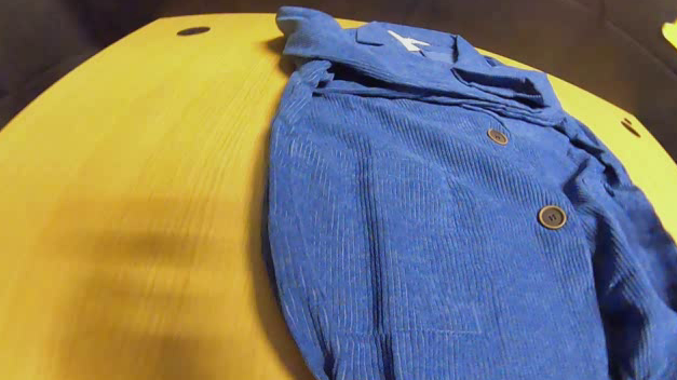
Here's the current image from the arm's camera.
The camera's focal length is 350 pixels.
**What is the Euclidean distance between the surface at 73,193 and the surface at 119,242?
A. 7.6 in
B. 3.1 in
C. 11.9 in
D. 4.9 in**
B

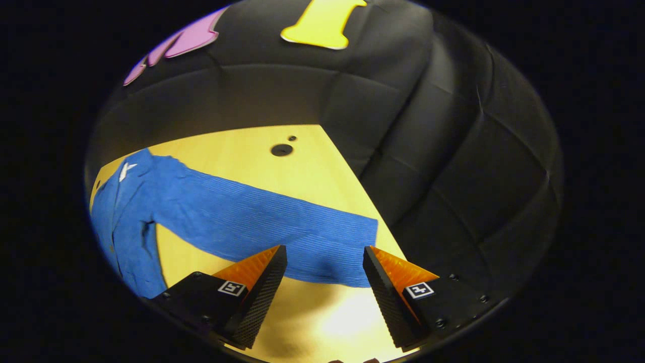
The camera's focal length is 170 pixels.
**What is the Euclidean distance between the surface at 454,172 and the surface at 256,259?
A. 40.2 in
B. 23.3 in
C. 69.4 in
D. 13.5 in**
B

